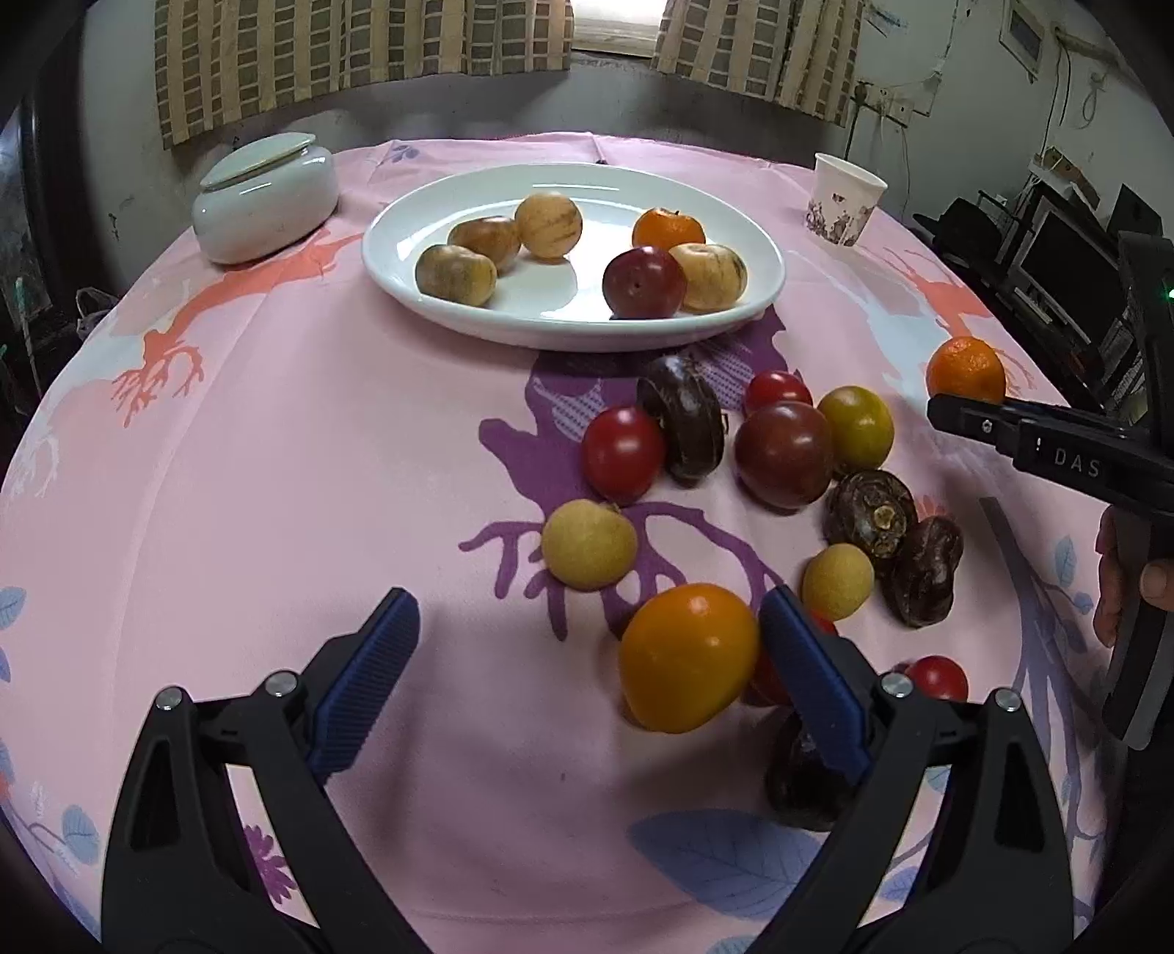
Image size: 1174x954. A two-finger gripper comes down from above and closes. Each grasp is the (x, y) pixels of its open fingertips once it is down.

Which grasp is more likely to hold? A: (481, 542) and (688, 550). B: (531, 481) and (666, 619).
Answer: A

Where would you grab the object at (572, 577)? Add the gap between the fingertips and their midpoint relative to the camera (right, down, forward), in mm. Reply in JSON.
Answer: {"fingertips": [[500, 580], [666, 529]], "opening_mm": 57, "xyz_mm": [0, 28, 141]}

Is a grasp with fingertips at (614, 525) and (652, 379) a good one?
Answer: No

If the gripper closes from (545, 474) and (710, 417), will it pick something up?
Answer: Yes

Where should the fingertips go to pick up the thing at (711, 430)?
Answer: [[630, 393], [680, 501]]

